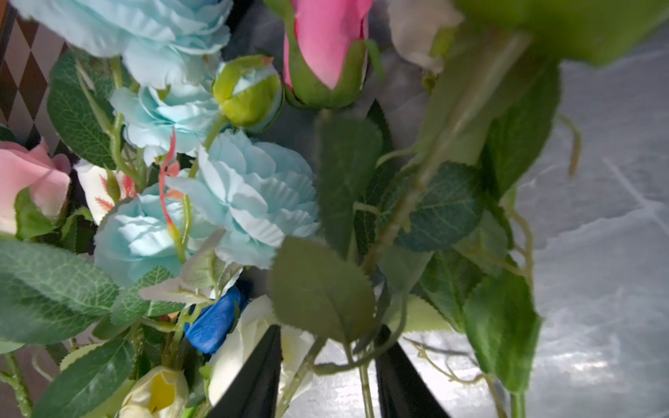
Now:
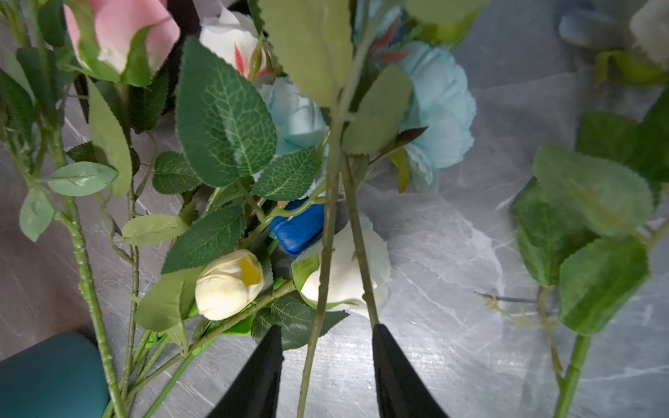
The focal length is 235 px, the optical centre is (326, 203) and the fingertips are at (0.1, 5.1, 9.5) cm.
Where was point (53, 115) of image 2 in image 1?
out of view
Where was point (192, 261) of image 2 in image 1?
[75, 412]
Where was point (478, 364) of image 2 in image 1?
out of view
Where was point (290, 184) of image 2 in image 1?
[158, 303]
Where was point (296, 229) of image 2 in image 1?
[206, 330]
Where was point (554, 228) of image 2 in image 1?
[453, 262]
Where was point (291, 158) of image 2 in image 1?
[137, 286]
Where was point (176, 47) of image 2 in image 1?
[72, 186]
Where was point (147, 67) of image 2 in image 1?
[43, 217]
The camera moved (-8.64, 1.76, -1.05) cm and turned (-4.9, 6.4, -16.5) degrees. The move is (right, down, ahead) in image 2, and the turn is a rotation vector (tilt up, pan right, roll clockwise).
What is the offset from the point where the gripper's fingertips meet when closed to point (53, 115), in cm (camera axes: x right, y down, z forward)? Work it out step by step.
Same point in image 1: out of view, so can't triangulate
Depth: about 14.5 cm
Right of the camera: about -16.9 cm
Down from the camera: about -5.1 cm
From the fingertips = (right, down, depth) - fingertips = (-16.9, -5.1, 14.5) - (0.1, 5.1, 9.5) = (-17.0, -10.2, 5.0) cm
Would the fingertips close on that exact spot? no
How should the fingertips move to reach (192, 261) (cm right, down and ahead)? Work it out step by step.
Same point in image 1: (75, 412)
Lens distortion: small
Corrected for the turn = (75, 412) rotated by (4.9, -6.4, 16.5) degrees = (-24, 318)
Parallax in x = -24 - 192 = -216 px
Pixels from centre = -24 - 326 = -350 px
Depth = (focal length * move right - pixels from centre * move ahead) / parallax = (235 * (-8.64) - (-350) * (-1.05)) / (-216) = (-2030.4 - 367.5) / (-216) = -2397.9 / (-216) = 11.1 cm
Right of the camera: about -6.3 cm
Down from the camera: about 2.5 cm
From the fingertips = (right, down, depth) - fingertips = (-6.3, 2.5, 11.1) - (0.1, 5.1, 9.5) = (-6.4, -2.6, 1.6) cm
Would the fingertips close on that exact spot? no
